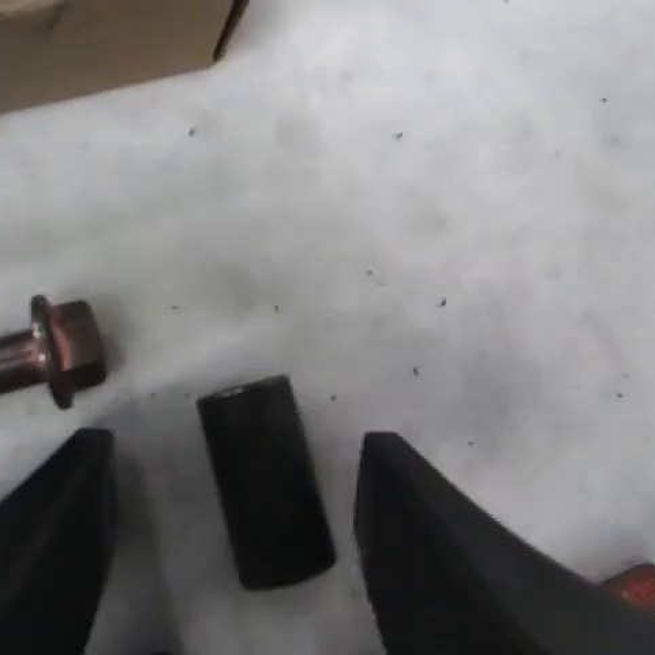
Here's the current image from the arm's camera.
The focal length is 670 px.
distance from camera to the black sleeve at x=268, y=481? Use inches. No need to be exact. Around 5 in.
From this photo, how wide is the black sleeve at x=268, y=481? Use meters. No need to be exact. 0.02 m or so.
